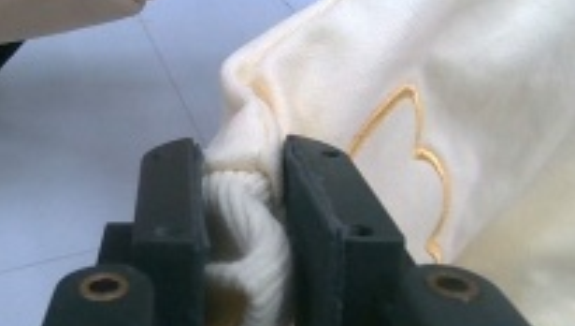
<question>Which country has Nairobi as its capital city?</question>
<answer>Nairobi is the capital city of Kenya.</answer>
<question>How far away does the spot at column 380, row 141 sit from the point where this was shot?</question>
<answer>approx. 6.4 inches</answer>
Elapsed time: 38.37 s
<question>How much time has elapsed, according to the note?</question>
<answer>The elapsed time is 38.37 seconds.</answer>
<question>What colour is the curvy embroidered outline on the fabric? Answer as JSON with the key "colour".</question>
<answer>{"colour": "gold"}</answer>
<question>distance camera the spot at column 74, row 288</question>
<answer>approx. 2.7 inches</answer>
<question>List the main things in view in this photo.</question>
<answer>gripper jaws, embroidered fabric, floor</answer>
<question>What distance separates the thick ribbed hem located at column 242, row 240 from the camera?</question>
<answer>approx. 3.7 inches</answer>
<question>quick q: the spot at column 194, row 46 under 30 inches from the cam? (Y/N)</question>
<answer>Y</answer>
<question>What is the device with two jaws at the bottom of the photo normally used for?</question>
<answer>It is used for grasping and holding objects.</answer>
